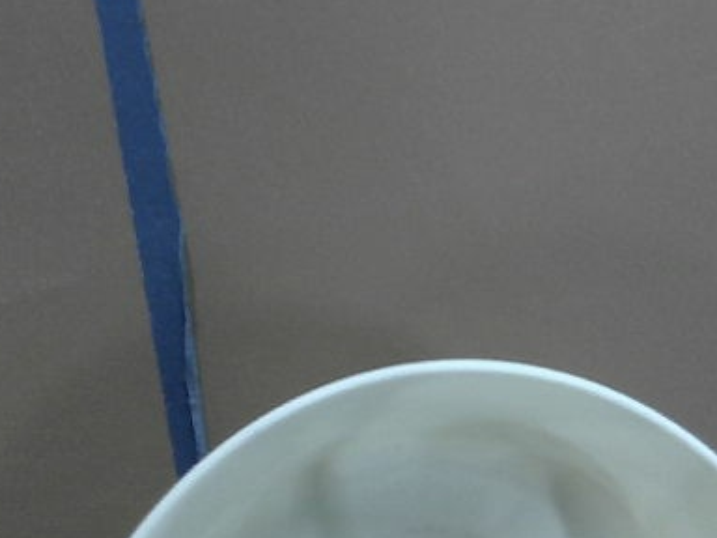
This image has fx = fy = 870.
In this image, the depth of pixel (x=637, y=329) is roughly 18.5 cm.
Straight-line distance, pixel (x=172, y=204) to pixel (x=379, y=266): 4.6 cm.
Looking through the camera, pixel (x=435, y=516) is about 17.3 cm away.
